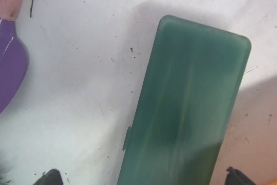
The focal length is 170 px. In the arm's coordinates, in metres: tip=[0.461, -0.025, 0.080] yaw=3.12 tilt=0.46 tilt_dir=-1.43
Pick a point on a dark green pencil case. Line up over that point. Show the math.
Dark green pencil case: at (183, 104)
Going straight down, the gripper lands at: (150, 153)
Gap right in the image ~ 0.024 m
Gap up in the image ~ 0.036 m
Image right, in the arm's axes = (cos(yaw), sin(yaw)) = (cos(3.12), sin(3.12)) = (-1.000, 0.022)
Image up, in the arm's axes = (-sin(yaw), cos(yaw)) = (-0.022, -1.000)
Move = gap right * image right + gap up * image up = 0.024 * (-1.000, 0.022) + 0.036 * (-0.022, -1.000) = (-0.025, -0.035) m
Goal = tip + move = (0.461, -0.025) + (-0.025, -0.035) = (0.436, -0.060) m
Length of the move = sqrt((-0.025)**2 + (-0.035)**2) = 0.043 m
Lined up before moving (within 0.02 m)? 0.043 >= 0.02, so no
